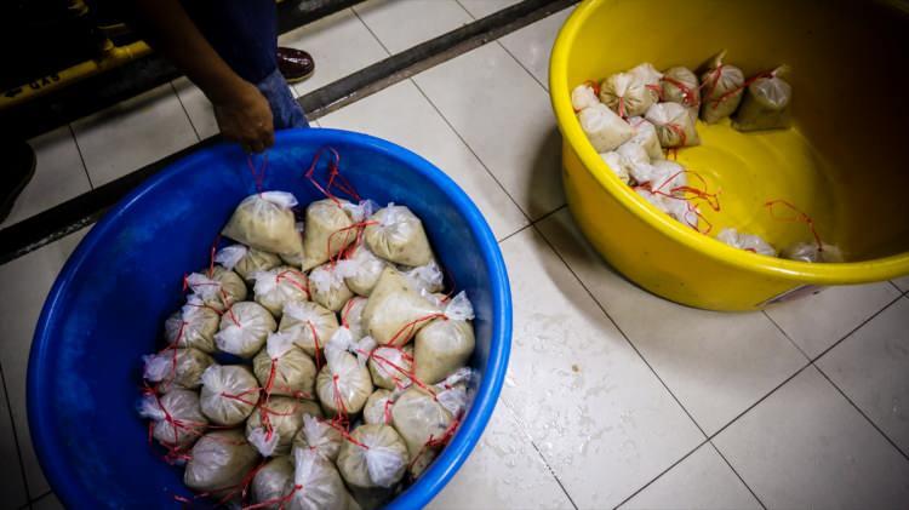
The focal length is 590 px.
Input: Set the gripper width for the porridge in bag @ [228, 394]: how wide is it? Measure in m.
Output: 0.103 metres
Input: Does the knotted plastic bag @ [445, 342] have a width larger than 0.2 metres? (Y/N)
Output: N
Input: From where this photo was taken, how far away is the white ceramic tile @ [685, 336]? Measure in m.
Output: 1.243 metres
Input: What is the true length of the white ceramic tile @ [685, 336], not its size in pixels? Measure in m.
Output: 0.589 metres
Input: From where this photo was taken, how far away is the knotted plastic bag @ [445, 342]? Measure in m.
Output: 0.999 metres
